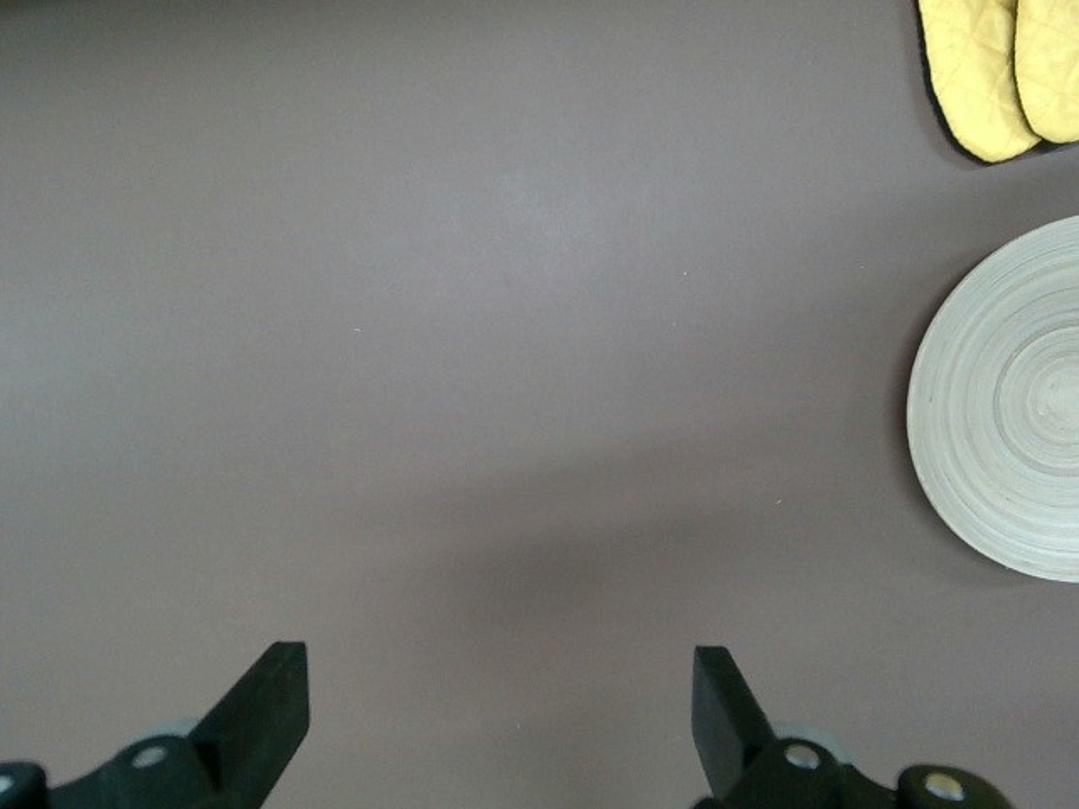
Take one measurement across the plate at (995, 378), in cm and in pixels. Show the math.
Actual span ≈ 25.3 cm
Edge pixels: (993, 255), (993, 557)
Span in pixels = 557 − 255 = 302 px
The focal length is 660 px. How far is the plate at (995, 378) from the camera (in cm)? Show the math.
Distance = focal length × actual span / span in pixels = 660 × 25.3 / 302 = 55.3 cm
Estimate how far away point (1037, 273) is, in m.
0.524
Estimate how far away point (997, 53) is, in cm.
50.1
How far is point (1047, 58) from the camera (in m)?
0.492
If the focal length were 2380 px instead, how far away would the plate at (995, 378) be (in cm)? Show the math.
Distance = focal length × actual span / span in pixels = 2380 × 25.3 / 302 = 199.4 cm
